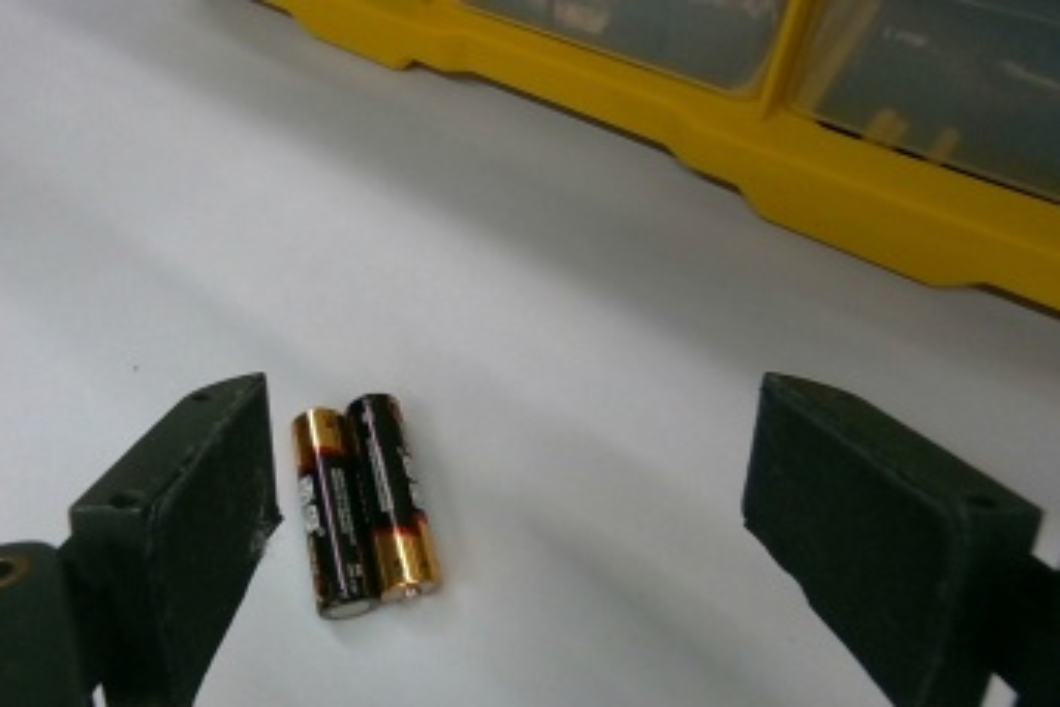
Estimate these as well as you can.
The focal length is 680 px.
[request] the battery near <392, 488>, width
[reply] Roughly 14 mm.
